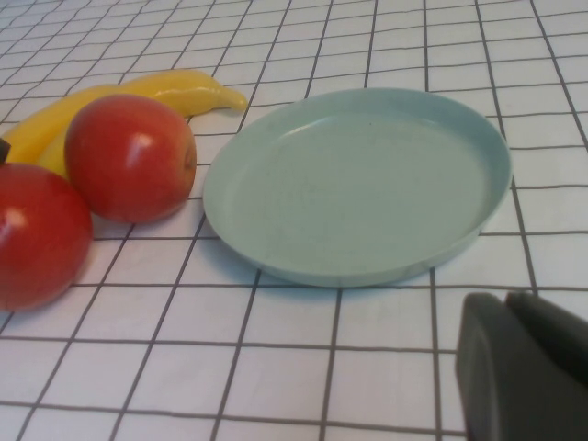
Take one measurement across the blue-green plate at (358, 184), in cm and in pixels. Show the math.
Physical size ≈ 18.8 cm
Opposite edges: (204, 204), (511, 171)
Size in pixels = √((511 - 204)² + (204 - 171)²) = 309 px
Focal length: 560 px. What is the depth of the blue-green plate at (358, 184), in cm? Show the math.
Depth = focal length × physical size / size in pixels = 560 × 18.8 / 309 = 34.1 cm
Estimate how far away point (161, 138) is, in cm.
33.7
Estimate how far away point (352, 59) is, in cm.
51.4
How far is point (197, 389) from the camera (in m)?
0.275
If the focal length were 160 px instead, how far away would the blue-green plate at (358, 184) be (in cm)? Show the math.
Depth = focal length × physical size / size in pixels = 160 × 18.8 / 309 = 9.7 cm
